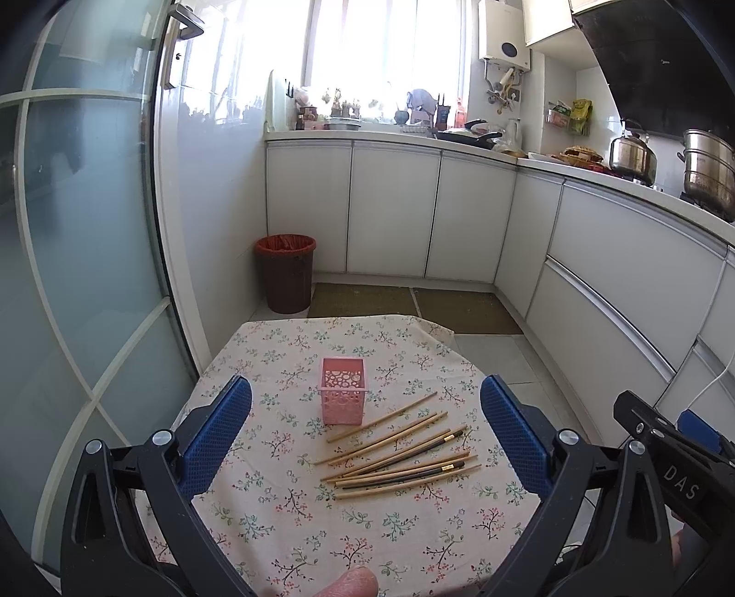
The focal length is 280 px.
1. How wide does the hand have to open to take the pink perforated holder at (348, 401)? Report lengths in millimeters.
around 70 millimeters
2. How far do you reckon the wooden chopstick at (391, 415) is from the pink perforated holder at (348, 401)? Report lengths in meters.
around 0.103 meters
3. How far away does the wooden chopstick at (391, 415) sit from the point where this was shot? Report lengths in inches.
around 18.8 inches
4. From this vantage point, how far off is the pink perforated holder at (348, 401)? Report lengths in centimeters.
around 42.5 centimeters
